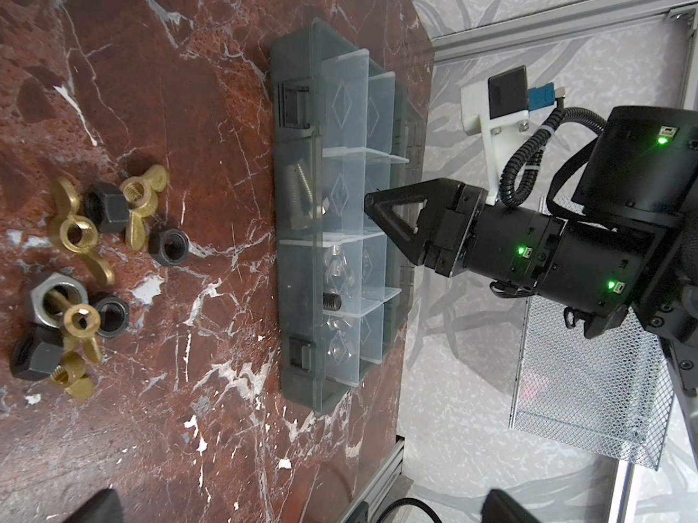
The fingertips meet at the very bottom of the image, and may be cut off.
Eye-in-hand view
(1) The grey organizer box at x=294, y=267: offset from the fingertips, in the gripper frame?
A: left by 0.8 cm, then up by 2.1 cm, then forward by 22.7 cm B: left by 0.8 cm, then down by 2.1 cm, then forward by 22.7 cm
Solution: B
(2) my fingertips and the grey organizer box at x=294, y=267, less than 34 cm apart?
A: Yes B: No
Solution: A
